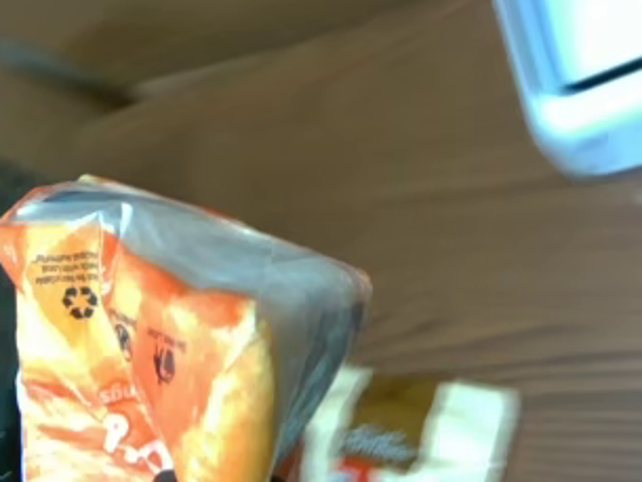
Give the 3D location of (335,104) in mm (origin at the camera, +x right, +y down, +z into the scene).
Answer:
(11, -118, 599)

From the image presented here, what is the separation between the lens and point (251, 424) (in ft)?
0.246

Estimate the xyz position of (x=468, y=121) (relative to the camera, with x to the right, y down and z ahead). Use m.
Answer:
(0.101, -0.084, 0.500)

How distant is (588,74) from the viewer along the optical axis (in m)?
0.369

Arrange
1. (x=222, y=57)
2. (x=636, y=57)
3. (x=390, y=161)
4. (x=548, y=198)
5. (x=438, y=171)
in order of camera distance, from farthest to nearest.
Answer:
(x=222, y=57) > (x=390, y=161) > (x=438, y=171) > (x=548, y=198) > (x=636, y=57)

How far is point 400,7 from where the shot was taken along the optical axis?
0.575 metres

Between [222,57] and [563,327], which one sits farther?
[222,57]

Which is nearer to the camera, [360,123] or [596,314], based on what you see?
[596,314]

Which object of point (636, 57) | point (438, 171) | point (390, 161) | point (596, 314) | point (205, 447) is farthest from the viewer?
point (390, 161)

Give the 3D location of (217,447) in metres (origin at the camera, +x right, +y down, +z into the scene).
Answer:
(-0.012, 0.023, 0.075)

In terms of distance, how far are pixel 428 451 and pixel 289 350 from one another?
0.374 metres

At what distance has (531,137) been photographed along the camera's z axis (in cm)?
46.0

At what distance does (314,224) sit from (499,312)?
0.620 feet

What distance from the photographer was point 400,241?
0.511 m

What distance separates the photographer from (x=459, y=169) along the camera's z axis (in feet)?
1.616

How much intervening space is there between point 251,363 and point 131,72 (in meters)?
0.835

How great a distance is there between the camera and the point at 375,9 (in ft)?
1.954

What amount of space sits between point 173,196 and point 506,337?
1.409 ft

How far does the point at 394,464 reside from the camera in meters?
0.435

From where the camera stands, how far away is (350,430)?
0.471m

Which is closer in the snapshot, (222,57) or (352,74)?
(352,74)

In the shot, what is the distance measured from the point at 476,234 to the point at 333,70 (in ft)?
0.737

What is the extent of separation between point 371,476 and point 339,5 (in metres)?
0.390
